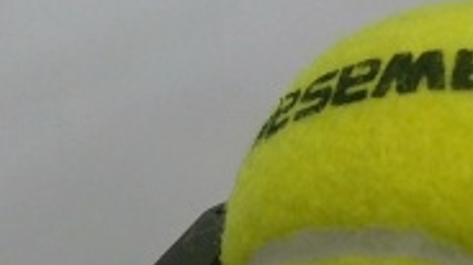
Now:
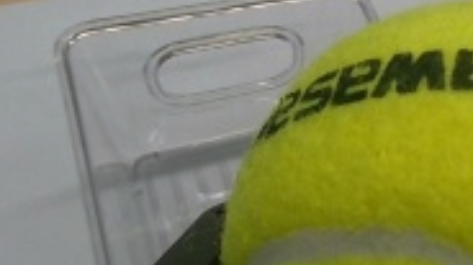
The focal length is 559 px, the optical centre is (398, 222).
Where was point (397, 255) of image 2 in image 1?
moved
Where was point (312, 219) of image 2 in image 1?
moved
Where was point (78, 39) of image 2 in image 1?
out of view
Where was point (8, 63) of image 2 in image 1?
out of view
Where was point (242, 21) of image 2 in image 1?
out of view
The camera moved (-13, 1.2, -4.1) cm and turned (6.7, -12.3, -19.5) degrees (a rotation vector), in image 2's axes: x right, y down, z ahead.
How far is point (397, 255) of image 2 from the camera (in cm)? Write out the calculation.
Match in image 1: it moved, so can't triangulate
Estimated depth ≈ 5.4 cm
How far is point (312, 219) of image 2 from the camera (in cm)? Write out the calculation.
Match in image 1: it moved, so can't triangulate
Estimated depth ≈ 5.8 cm
